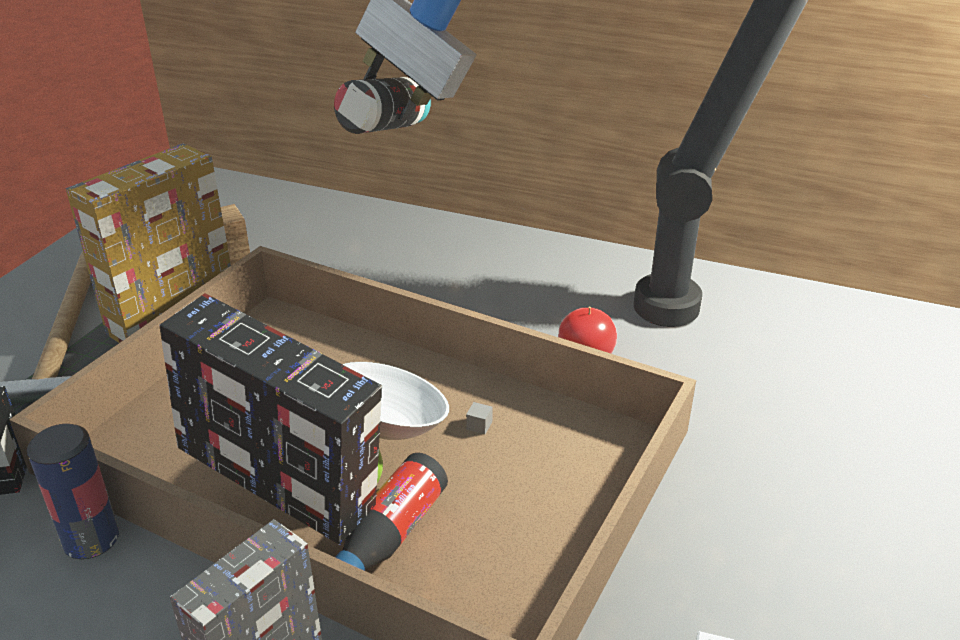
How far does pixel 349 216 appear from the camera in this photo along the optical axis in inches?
58.02

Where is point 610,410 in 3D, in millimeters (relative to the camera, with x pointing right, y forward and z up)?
(151, 1088, -105)

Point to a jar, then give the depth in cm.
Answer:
(376,104), 109.7 cm

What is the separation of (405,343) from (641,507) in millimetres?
395

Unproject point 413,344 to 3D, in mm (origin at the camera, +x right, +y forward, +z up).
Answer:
(-84, 1191, -31)

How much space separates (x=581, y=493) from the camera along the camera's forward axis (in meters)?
0.979

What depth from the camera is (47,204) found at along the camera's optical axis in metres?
3.423

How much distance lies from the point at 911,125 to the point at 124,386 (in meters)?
1.000

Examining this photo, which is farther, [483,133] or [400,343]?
[483,133]

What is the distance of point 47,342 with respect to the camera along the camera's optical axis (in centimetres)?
115.8

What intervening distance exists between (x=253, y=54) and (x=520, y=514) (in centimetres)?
88.7

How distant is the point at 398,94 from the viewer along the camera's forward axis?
1.139 meters

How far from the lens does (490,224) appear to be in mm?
1454

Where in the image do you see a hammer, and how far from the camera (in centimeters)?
[54,342], 115.5 centimeters

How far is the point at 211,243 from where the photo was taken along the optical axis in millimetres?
1216

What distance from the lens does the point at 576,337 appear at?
3.689 feet

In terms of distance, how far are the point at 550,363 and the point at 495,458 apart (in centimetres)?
14.0

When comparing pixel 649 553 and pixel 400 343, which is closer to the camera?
pixel 649 553

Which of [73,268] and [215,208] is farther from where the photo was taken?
[73,268]
